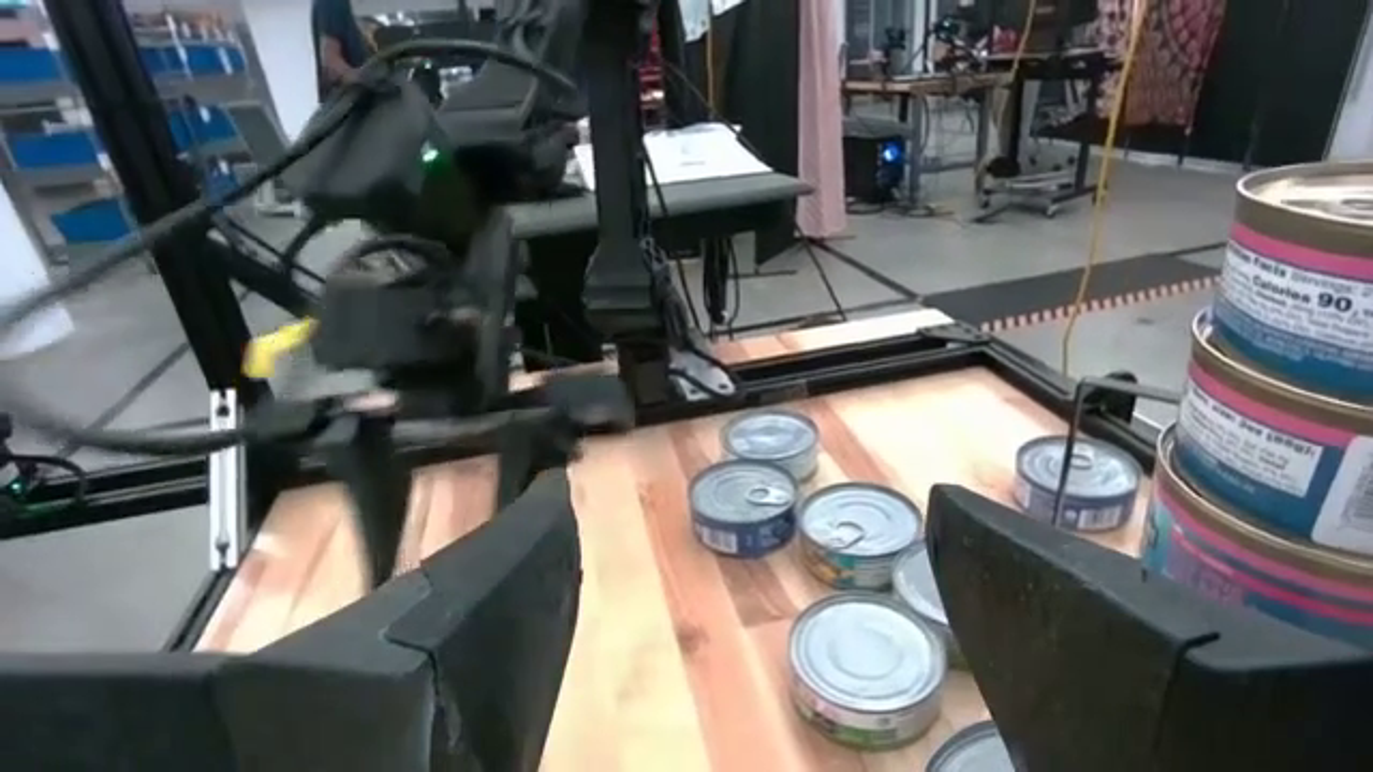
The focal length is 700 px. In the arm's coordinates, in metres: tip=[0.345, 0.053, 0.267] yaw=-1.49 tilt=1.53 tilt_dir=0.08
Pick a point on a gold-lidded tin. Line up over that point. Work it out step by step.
Gold-lidded tin: pixel (1294, 297)
Spot straight below the gripper: below the picture
Offset right in the picture ≈ 0.137 m
Offset up in the picture ≈ 0.071 m
Picture right, in the arm's axes = (cos(yaw), sin(yaw)) = (cos(-1.49), sin(-1.49)) = (0.081, -0.997)
Picture up, in the arm's axes = (-sin(yaw), cos(yaw)) = (0.997, 0.081)
Move = offset right × picture right + offset up × picture up = 0.137 × (0.081, -0.997) + 0.071 × (0.997, 0.081) = (0.082, -0.131) m
New position = tip + move = (0.345, 0.053) + (0.082, -0.131) = (0.427, -0.078) m
Length of the move = √(0.082² + (-0.131)²) = 0.155 m
Already lined up (within 0.02 m)? 0.155 ≥ 0.02, so no
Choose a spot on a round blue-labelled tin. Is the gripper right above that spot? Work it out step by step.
Round blue-labelled tin: pixel (741, 494)
Spot straight below the gripper: below the picture
Offset right in the picture ≈ 0.002 m
Offset up in the picture ≈ 0.367 m
Picture right, in the arm's axes = (cos(yaw), sin(yaw)) = (cos(-1.49), sin(-1.49)) = (0.081, -0.997)
Picture up, in the arm's axes = (-sin(yaw), cos(yaw)) = (0.997, 0.081)
Move = offset right × picture right + offset up × picture up = 0.002 × (0.081, -0.997) + 0.367 × (0.997, 0.081) = (0.366, 0.028) m
New position = tip + move = (0.345, 0.053) + (0.366, 0.028) = (0.711, 0.081) m
Length of the move = √(0.366² + 0.028²) = 0.367 m
Lined up (within 0.02 m)? 0.367 ≥ 0.02, so no
